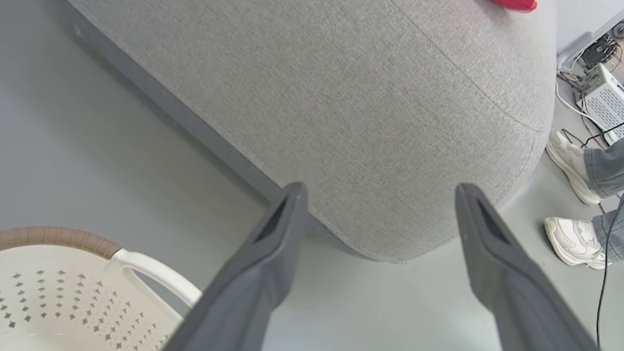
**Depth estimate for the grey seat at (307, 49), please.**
11.5 inches

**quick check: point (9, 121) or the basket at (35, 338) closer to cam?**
the basket at (35, 338)

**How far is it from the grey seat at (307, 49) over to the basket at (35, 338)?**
12.7 inches

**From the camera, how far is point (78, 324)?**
13.3 inches

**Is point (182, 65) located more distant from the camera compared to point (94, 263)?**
yes

